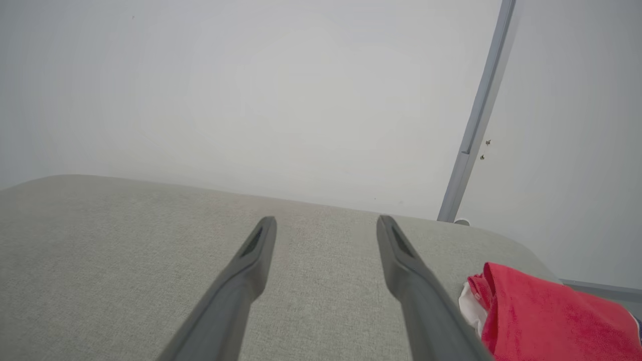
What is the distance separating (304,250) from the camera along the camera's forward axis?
1.108ft

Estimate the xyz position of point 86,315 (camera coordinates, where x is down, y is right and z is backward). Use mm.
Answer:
(137, -237, -233)

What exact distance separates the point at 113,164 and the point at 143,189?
290 millimetres

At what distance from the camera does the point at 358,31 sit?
472 millimetres

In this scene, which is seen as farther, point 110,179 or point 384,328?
point 110,179

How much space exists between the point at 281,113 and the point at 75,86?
528mm

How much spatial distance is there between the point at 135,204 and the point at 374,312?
0.422 metres

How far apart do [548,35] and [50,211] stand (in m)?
0.962

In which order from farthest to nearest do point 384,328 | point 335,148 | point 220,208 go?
1. point 335,148
2. point 220,208
3. point 384,328

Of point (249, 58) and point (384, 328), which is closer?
point (384, 328)

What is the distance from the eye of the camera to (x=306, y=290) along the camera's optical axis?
0.278m

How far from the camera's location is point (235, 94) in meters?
0.545

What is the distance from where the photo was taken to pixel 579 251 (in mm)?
636

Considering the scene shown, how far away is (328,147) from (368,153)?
0.311 feet

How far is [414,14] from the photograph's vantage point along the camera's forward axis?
45.0cm

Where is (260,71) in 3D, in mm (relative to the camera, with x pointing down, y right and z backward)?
(-230, -129, -521)

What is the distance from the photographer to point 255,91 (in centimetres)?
53.8

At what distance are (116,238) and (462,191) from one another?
2.252ft

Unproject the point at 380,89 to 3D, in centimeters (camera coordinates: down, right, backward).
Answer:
(-18.7, 12.4, -51.3)

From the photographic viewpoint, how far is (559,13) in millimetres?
438

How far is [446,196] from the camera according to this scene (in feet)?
1.967

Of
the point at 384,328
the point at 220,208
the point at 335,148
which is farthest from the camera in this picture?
the point at 335,148
